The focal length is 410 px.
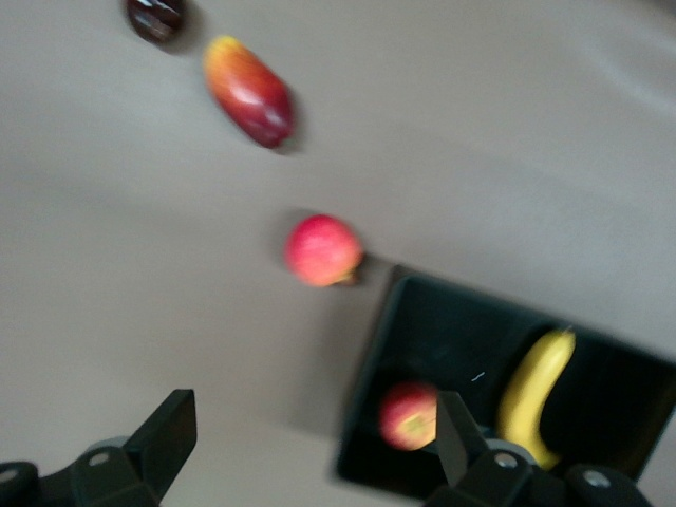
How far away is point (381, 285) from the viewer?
49.8 centimetres

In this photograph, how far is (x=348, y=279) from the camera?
17.91 inches

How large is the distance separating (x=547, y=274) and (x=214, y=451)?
0.484 meters

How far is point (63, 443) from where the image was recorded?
537 mm

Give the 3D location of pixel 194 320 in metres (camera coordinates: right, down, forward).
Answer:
(-0.181, 0.077, 0.505)

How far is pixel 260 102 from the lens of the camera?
1.337 ft

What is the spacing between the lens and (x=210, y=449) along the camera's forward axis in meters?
0.539

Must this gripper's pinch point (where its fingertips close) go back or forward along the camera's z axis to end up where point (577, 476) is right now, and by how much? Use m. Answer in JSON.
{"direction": "back", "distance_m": 0.067}

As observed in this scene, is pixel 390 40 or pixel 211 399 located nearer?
pixel 390 40

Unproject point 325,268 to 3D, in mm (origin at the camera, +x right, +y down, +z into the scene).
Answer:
(-16, 11, 424)

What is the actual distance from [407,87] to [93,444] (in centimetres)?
60.0

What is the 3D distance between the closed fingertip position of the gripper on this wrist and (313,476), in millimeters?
450

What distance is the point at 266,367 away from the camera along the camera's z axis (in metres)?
0.517

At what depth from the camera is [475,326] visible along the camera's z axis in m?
0.506

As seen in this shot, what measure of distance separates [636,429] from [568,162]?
0.309 m

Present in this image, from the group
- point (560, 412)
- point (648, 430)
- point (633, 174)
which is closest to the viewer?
point (648, 430)

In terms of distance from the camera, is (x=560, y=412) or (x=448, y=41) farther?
(x=560, y=412)

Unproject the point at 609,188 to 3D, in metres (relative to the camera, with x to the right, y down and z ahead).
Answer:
(0.315, -0.082, 0.476)

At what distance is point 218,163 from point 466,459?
43.0 cm

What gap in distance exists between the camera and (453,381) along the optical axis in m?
0.521

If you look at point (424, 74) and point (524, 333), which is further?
point (524, 333)

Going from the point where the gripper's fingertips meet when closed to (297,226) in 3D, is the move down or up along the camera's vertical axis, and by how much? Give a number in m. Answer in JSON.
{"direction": "up", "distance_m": 0.096}

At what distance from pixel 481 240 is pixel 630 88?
0.766 feet

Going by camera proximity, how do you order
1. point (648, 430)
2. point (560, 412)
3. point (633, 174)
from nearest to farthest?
point (648, 430)
point (633, 174)
point (560, 412)

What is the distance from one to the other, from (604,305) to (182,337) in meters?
0.526

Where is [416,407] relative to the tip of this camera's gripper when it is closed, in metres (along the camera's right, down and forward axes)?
(0.096, 0.107, 0.299)

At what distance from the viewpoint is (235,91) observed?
1.335 feet
